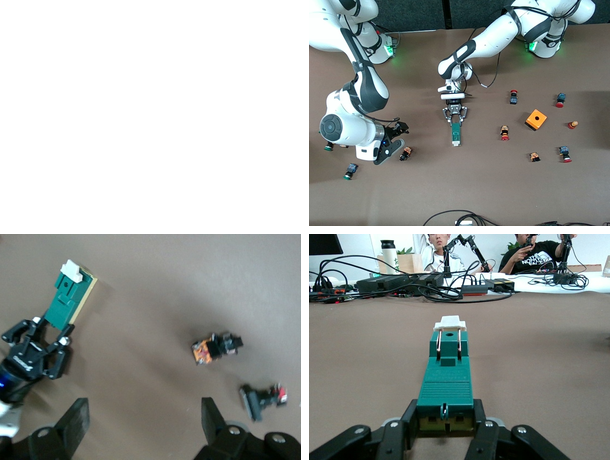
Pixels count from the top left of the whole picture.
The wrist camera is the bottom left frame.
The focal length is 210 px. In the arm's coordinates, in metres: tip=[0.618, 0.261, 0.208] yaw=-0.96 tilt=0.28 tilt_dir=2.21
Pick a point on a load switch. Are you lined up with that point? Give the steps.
Load switch: pixel (70, 301)
Spot straight below the gripper: (185, 348)
Error right in the image ≈ -0.206 m
Error up in the image ≈ 0.083 m
Image right, in the arm's axes = (cos(yaw), sin(yaw)) = (cos(-0.96), sin(-0.96)) = (0.574, -0.819)
Image up, in the arm's axes = (-sin(yaw), cos(yaw)) = (0.819, 0.574)
Move = error right × image right + error up × image up = -0.206 × (0.574, -0.819) + 0.083 × (0.819, 0.574) = (-0.050, 0.216) m
Target = tip + move = (0.618, 0.261) + (-0.050, 0.216) = (0.568, 0.477) m
Length of the move = √((-0.050)² + 0.216²) = 0.222 m
Lined up (within 0.02 m)? 0.222 ≥ 0.02, so no
